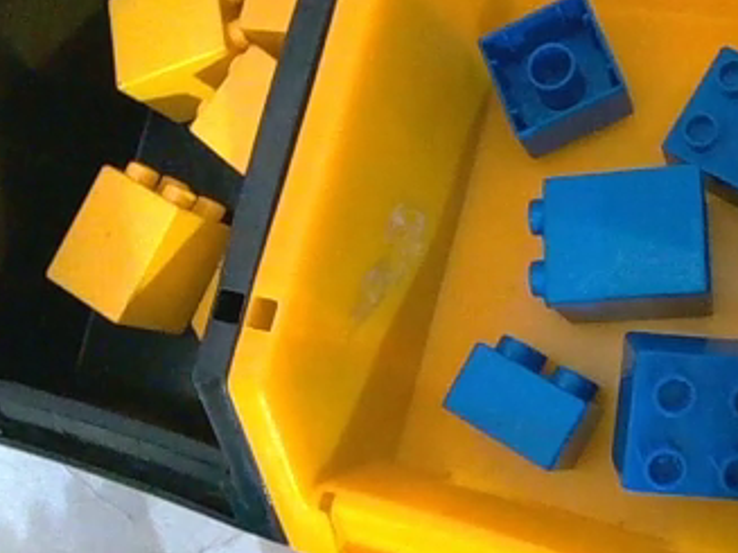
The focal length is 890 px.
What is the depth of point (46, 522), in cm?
29.1
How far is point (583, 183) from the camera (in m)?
0.217
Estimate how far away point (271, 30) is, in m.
0.255
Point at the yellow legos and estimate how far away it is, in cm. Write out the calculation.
Position in the image: (138, 244)
Endpoints: (108, 319), (170, 194)
Apparent span = sqrt((170 - 108)^2 + (319 - 194)^2) = 140 px
Real span: about 4.0 cm
Depth = focal length * real span / apparent span = 890 * 4.0 / 140 = 25.4 cm
